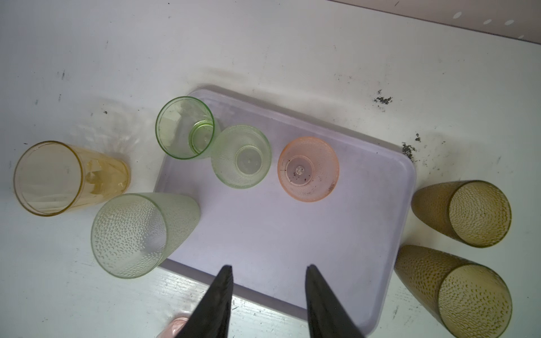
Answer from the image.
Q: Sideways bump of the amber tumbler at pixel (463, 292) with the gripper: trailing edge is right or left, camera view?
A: left
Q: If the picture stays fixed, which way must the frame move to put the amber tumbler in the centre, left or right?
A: right
